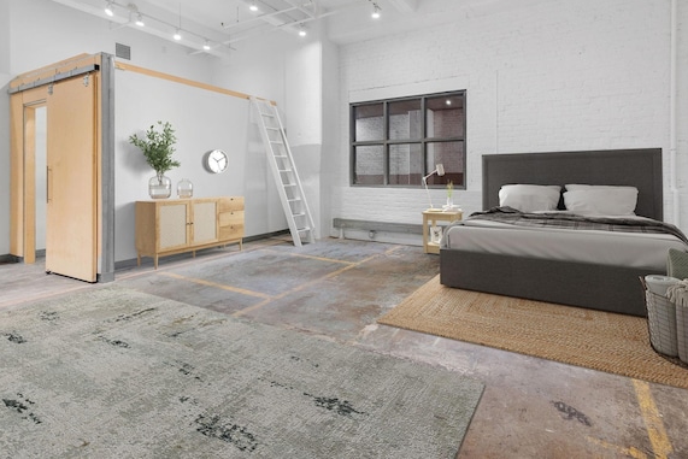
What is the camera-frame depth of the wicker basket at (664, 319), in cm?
219.9
